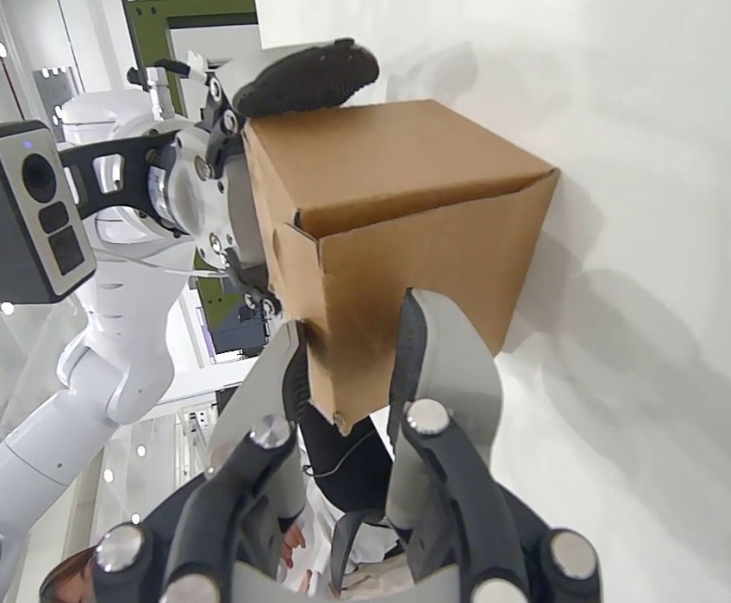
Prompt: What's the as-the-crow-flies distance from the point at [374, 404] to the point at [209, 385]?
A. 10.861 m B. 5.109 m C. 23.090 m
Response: B

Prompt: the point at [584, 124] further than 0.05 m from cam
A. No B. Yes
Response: B

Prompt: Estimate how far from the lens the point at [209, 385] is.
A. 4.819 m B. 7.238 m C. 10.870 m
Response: A

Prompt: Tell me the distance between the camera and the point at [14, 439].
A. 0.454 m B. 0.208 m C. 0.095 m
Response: A

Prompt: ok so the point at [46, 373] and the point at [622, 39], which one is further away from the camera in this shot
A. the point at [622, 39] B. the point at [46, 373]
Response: B

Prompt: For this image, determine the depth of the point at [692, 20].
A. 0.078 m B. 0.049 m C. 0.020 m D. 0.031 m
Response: A

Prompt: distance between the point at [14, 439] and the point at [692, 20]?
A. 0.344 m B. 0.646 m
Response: B

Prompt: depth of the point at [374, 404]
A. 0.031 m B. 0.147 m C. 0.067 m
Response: B

